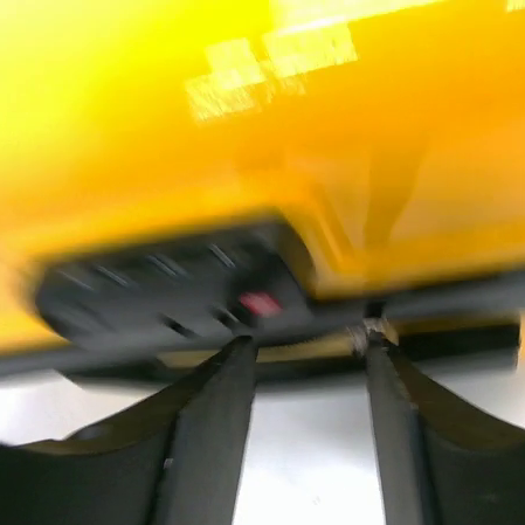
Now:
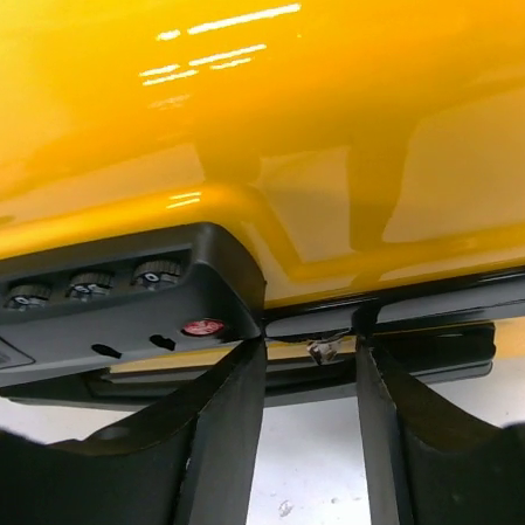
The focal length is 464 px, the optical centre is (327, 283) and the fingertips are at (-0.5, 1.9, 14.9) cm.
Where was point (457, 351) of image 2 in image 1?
[483, 348]
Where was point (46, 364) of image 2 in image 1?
[124, 339]
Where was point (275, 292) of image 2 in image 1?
[319, 281]
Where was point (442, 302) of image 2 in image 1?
[467, 291]
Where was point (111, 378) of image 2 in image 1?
[167, 364]
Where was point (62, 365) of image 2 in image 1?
[139, 341]
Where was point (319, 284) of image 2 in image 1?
[358, 274]
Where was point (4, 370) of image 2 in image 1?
[92, 343]
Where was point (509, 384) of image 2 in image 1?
out of view
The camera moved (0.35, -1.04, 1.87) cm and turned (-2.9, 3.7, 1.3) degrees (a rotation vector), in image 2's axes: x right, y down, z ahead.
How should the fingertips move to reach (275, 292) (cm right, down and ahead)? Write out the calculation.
In image 1: (319, 281)
Lens distortion: small
Without the rotation = (319, 281) rotated by (2.9, -3.7, -1.3) degrees = (289, 258)
Parallax in y = 258 - 292 = -34 px
Pixels from centre = 258 - 283 = -25 px
Depth = (focal length * move down - pixels from centre * move ahead) / parallax = (464 * (-1.04) - (-25) * 1.87) / (-34) = (-482.56 - (-46.75)) / (-34) = -435.81 / (-34) = 12.8 cm
Right of the camera = (x - centre x) * depth / focal length = (275 - 327) * 12.8 / 464 = -1.4 cm
Down from the camera = (y - centre y) * depth / focal length = (292 - 283) * 12.8 / 464 = 0.2 cm
Offset = (right, down, depth) - fingertips = (-1.4, 0.2, 12.8) - (-0.5, 1.9, 14.9) = (-0.9, -1.7, -2.1) cm
If I closed now, would that point be between the fingertips? no
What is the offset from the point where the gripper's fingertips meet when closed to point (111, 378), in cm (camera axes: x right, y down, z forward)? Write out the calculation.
In image 1: (167, 364)
Lens distortion: small
Without the rotation = (167, 364) rotated by (2.9, -3.7, -1.3) degrees = (136, 346)
Parallax in y = 346 - 378 = -32 px
Pixels from centre = 346 - 283 = 63 px
Depth = (focal length * move down - pixels from centre * move ahead) / parallax = (464 * (-1.04) - 63 * 1.87) / (-32) = (-482.56 - 117.81) / (-32) = -600.37 / (-32) = 18.8 cm
Right of the camera = (x - centre x) * depth / focal length = (111 - 327) * 18.8 / 464 = -8.8 cm
Down from the camera = (y - centre y) * depth / focal length = (378 - 283) * 18.8 / 464 = 3.8 cm
Offset = (right, down, depth) - fingertips = (-8.8, 3.8, 18.8) - (-0.5, 1.9, 14.9) = (-8.3, 1.9, 3.9) cm
If I closed now, would that point be between the fingertips? no
